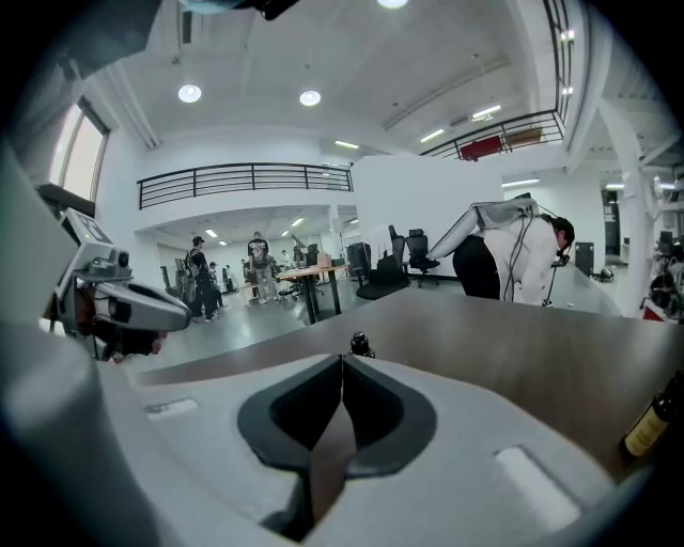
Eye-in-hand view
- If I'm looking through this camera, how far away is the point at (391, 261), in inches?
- Around 74 in
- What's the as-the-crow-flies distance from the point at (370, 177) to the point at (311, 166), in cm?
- Around 174 cm
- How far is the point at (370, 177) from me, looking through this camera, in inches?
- Around 154 in
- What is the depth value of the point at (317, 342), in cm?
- Around 29 cm
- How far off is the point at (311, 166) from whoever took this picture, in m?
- Around 4.09 m
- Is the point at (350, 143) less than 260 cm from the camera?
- Nope
